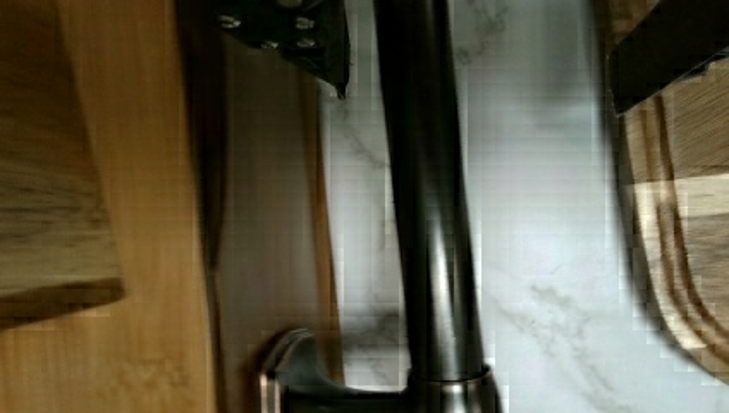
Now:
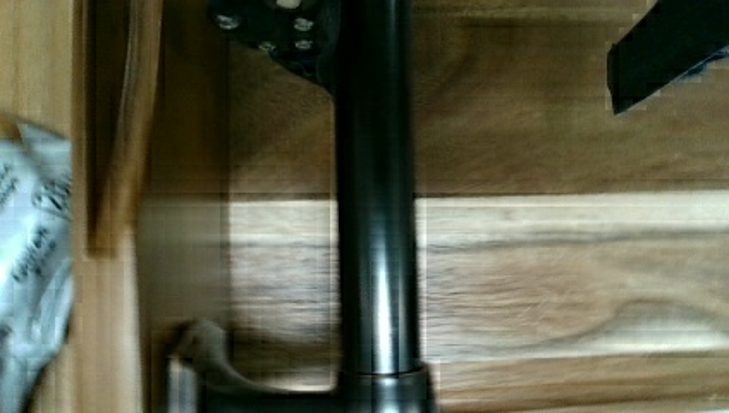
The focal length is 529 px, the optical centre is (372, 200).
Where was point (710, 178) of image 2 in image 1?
out of view
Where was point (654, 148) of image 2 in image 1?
out of view
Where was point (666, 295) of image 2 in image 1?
out of view
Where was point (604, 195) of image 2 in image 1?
out of view
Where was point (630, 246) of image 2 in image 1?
out of view
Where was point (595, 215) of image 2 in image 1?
out of view
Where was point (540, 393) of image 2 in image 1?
out of view
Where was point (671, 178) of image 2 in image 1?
out of view
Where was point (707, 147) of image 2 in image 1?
out of view
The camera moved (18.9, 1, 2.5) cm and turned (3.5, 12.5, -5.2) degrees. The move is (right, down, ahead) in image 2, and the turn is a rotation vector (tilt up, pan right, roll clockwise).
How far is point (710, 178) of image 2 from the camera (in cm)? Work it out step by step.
Match in image 1: out of view, so can't triangulate
Depth ≈ 22.2 cm
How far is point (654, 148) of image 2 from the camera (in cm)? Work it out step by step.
Match in image 1: out of view, so can't triangulate
Depth ≈ 22.0 cm
